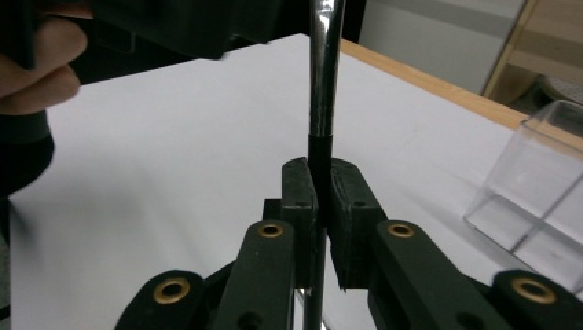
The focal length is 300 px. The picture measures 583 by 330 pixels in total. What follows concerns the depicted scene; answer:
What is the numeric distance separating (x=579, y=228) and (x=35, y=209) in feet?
1.36

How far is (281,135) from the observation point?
0.35m

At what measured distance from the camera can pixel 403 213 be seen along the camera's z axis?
26.4cm

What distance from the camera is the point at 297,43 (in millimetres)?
574

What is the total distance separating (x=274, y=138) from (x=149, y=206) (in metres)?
0.15

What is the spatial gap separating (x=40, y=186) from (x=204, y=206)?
16.4 cm

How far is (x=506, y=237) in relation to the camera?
0.23 meters

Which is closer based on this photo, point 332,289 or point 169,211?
point 332,289

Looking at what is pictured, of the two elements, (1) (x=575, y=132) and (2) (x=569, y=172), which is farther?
(1) (x=575, y=132)

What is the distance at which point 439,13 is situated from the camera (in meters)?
1.34

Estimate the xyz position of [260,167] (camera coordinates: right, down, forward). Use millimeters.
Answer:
(-30, 1, 308)

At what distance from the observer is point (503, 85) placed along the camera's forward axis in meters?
1.39

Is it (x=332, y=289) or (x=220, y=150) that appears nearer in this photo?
(x=332, y=289)

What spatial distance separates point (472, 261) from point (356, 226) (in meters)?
0.21

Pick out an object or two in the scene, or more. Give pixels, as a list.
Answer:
- handle (323,70)

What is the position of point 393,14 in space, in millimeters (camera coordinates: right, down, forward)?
(530, -774, 1515)

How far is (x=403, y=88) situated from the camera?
43.8 centimetres

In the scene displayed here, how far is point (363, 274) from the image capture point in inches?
3.13
